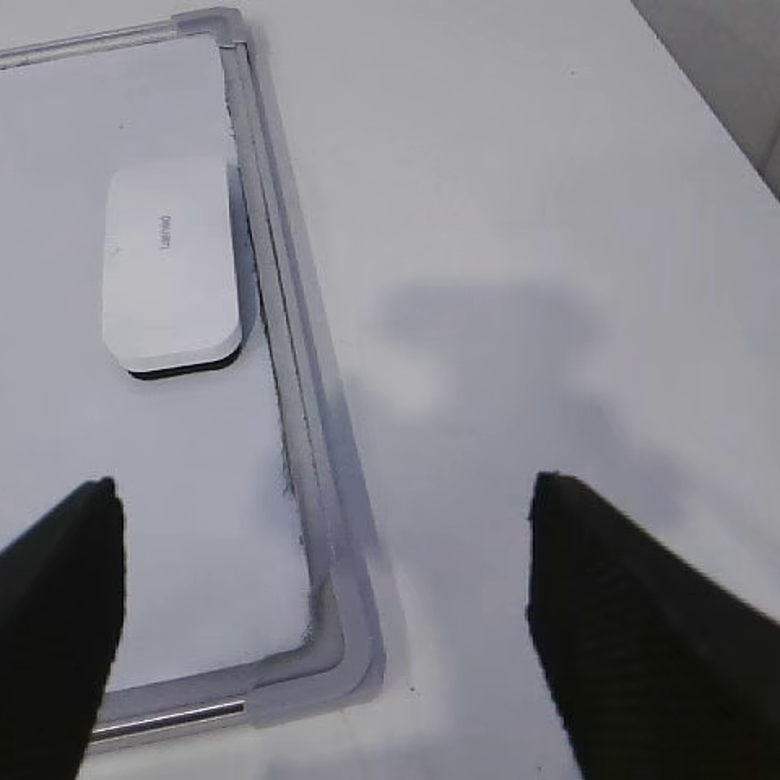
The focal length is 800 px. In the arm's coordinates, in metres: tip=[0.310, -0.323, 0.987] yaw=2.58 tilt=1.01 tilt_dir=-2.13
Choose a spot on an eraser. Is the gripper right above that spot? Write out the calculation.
Eraser: at (173, 268)
Going straight down, the gripper lands at: (321, 730)
Error right in the picture ≈ -0.067 m
Error up in the picture ≈ 0.198 m
Picture right, in the arm's axes = (cos(yaw), sin(yaw)) = (cos(2.58), sin(2.58)) = (-0.846, 0.533)
Picture up, in the arm's axes = (-sin(yaw), cos(yaw)) = (-0.533, -0.846)
Move = error right * picture right + error up * picture up = -0.067 * (-0.846, 0.533) + 0.198 * (-0.533, -0.846) = (-0.049, -0.203) m
Target = tip + move = (0.310, -0.323) + (-0.049, -0.203) = (0.261, -0.526) m
Distance to move = sqrt((-0.049)^2 + (-0.203)^2) = 0.209 m
Lined up (within 0.02 m)? 0.209 >= 0.02, so no
